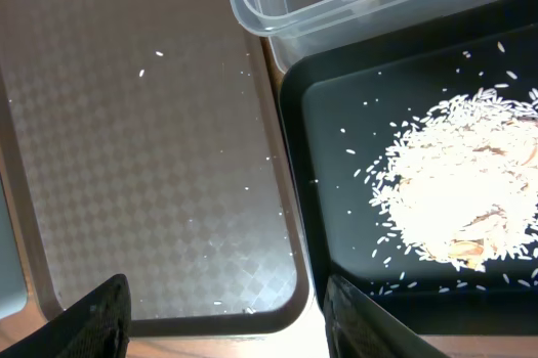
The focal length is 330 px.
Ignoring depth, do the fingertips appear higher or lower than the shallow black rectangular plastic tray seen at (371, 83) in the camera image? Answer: Lower.
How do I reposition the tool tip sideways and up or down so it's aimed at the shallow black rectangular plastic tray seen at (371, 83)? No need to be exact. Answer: Right by 103 millimetres, up by 38 millimetres.
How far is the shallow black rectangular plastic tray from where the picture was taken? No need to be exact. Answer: 234 millimetres.
